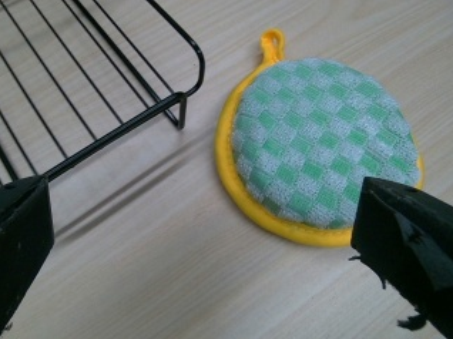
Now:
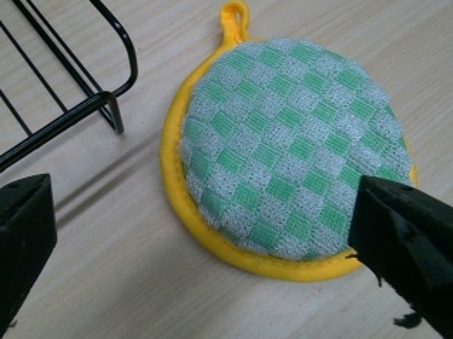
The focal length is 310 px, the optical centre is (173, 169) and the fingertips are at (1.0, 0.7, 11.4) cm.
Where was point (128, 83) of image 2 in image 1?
[196, 86]
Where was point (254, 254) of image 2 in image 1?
[290, 222]
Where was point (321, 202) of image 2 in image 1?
[344, 181]
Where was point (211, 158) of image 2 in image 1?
[258, 144]
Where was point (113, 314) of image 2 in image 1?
[175, 268]
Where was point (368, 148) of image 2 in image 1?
[382, 142]
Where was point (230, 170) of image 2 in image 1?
[272, 155]
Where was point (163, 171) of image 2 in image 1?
[216, 158]
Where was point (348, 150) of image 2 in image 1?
[366, 142]
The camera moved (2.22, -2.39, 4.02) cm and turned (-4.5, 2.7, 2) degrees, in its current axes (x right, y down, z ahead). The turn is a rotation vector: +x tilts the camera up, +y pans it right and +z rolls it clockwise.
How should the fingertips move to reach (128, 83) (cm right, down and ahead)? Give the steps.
Match in image 1: (196, 86)
Lens distortion: small
With the camera's turn undone = (196, 86) rotated by (4.5, -2.7, -2) degrees = (178, 59)
Disparity in x = 178 - 128 = 50 px
Pixels from centre = 178 - 173 = 5 px
Depth = (focal length · move right - pixels from centre · move ahead) / disparity = (310 · 2.22 - 5 · 4.02) / 50 = (688.2 - 20.1) / 50 = 668.1 / 50 = 13.4 cm
Right of the camera = (x - centre x) · depth / focal length = (128 - 173) · 13.4 / 310 = -1.9 cm
Down from the camera = (y - centre y) · depth / focal length = (83 - 169) · 13.4 / 310 = -3.7 cm
From the fingertips = (right, down, depth) - fingertips = (-1.9, -3.7, 13.4) - (1.0, 0.7, 11.4) = (-2.9, -4.4, 2.0) cm
Is that point where the fingertips would close? no
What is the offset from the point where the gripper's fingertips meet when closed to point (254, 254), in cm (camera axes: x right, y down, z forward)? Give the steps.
Match in image 1: (290, 222)
Lens distortion: small
With the camera's turn undone = (290, 222) rotated by (4.5, -2.7, -2) degrees = (274, 193)
Disparity in y = 193 - 254 = -61 px
Pixels from centre = 193 - 169 = 24 px
Depth = (focal length · move down - pixels from centre · move ahead) / disparity = (310 · (-2.39) - 24 · 4.02) / (-61) = (-740.9 - 96.48) / (-61) = -837.38 / (-61) = 13.7 cm
Right of the camera = (x - centre x) · depth / focal length = (254 - 173) · 13.7 / 310 = 3.6 cm
Down from the camera = (y - centre y) · depth / focal length = (254 - 169) · 13.7 / 310 = 3.8 cm
From the fingertips = (right, down, depth) - fingertips = (3.6, 3.8, 13.7) - (1.0, 0.7, 11.4) = (2.6, 3.1, 2.3) cm
Is that point where the fingertips would close? no
